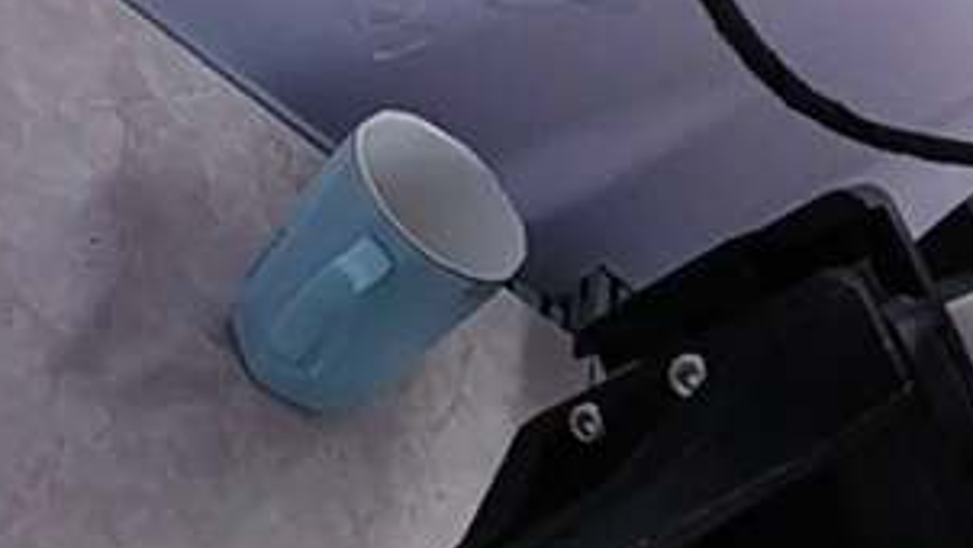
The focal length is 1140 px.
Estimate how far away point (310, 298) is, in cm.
42.0
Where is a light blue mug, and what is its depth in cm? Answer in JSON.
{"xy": [404, 240], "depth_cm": 39.6}
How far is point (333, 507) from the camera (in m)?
0.445
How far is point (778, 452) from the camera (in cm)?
13.9
